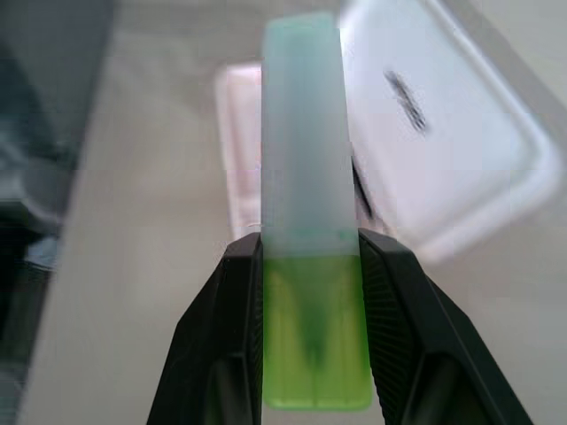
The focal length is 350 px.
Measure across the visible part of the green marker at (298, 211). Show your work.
True size ≈ 2.5 cm
Opposite edges: (261, 212), (354, 211)
Size in the image = √((354 − 261)² + (212 − 211)²) = 93 px
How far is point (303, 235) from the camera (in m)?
0.09
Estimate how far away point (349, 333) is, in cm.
8.2
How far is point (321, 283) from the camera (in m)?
0.09
